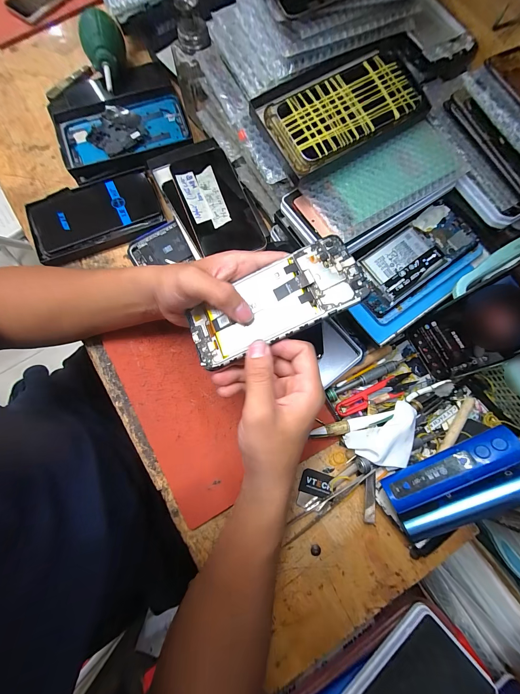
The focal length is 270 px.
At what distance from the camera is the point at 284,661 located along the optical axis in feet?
0.830

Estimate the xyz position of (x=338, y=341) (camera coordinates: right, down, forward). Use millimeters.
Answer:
(101, -3, 348)

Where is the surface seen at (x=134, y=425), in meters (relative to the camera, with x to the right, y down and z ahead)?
(-0.150, 0.097, 0.322)

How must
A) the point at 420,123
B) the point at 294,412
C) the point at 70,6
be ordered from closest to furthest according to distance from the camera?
the point at 294,412, the point at 420,123, the point at 70,6

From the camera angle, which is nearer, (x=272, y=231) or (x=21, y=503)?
(x=21, y=503)

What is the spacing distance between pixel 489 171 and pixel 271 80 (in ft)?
0.824

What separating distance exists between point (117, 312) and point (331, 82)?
329 millimetres

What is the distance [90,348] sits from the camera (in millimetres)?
348

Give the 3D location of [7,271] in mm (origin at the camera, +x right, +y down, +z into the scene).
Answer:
(-268, -77, 303)

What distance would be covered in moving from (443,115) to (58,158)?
0.508m

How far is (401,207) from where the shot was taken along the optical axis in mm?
304

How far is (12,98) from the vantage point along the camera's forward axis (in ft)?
1.464

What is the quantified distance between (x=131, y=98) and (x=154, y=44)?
0.150 m

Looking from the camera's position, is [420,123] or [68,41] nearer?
[420,123]

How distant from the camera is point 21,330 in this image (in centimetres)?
30.9

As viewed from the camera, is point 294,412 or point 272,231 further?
point 272,231

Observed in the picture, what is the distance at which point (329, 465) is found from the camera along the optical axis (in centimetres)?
30.8

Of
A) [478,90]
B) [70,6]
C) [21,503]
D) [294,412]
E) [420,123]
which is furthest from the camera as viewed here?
[70,6]

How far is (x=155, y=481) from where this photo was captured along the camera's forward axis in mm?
304

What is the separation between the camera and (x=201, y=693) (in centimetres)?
19.6

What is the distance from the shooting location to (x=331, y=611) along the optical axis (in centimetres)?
26.3

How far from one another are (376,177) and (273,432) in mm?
297

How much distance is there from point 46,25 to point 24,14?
3.4 centimetres
